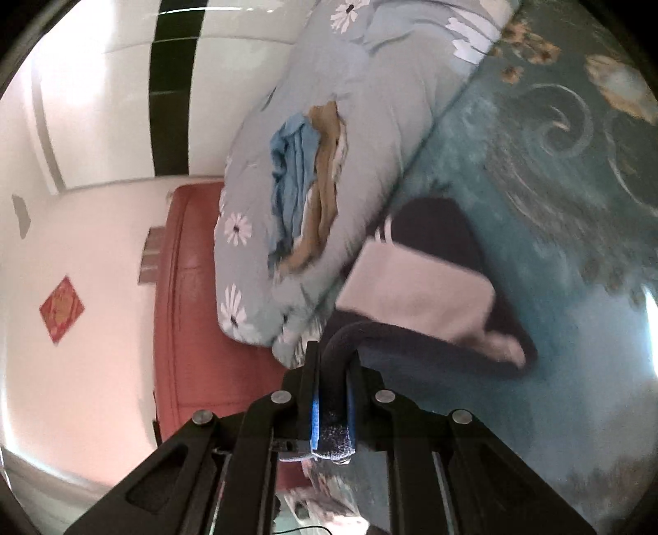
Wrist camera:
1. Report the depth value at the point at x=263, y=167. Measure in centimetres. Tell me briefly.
The camera sees the point at x=263, y=167 at a depth of 94.1 cm.
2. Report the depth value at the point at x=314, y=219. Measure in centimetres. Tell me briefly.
The camera sees the point at x=314, y=219 at a depth of 51.7 cm.
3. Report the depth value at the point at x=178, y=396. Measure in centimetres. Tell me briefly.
The camera sees the point at x=178, y=396 at a depth of 84.5 cm.
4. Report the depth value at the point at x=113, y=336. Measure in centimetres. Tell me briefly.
The camera sees the point at x=113, y=336 at a depth of 95.9 cm.
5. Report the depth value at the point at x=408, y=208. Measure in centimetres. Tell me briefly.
The camera sees the point at x=408, y=208 at a depth of 27.8 cm.
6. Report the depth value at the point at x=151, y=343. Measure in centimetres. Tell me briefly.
The camera sees the point at x=151, y=343 at a depth of 102.7 cm.
